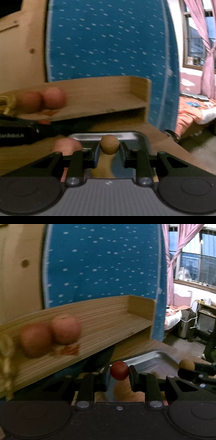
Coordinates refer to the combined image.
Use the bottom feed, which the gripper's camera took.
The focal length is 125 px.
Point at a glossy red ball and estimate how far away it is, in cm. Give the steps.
Location: (119, 370)
Edge pixels: (119, 360), (119, 380)
Size in the image = 380 - 360 = 20 px
Actual size ≈ 2.5 cm
Depth = focal length · actual size / size in the image = 125 · 2.5 / 20 = 15.6 cm
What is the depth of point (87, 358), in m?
0.27
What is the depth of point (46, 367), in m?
0.18
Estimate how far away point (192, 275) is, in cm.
188.3
